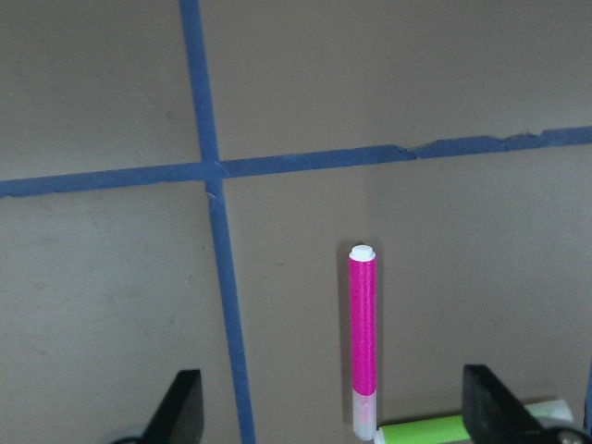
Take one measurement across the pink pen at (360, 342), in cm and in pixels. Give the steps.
True size ≈ 1.5 cm
Endpoints: (351, 342), (376, 342)
Apparent size = 376 − 351 = 25 px
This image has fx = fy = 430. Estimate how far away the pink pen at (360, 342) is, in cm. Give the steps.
Depth = focal length × true size ÷ apparent size = 430 × 1.5 ÷ 25 = 25.8 cm
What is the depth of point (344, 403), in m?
0.289
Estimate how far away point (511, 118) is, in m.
0.238
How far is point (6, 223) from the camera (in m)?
0.243
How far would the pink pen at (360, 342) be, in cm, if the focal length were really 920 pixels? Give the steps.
Depth = focal length × true size ÷ apparent size = 920 × 1.5 ÷ 25 = 55.2 cm
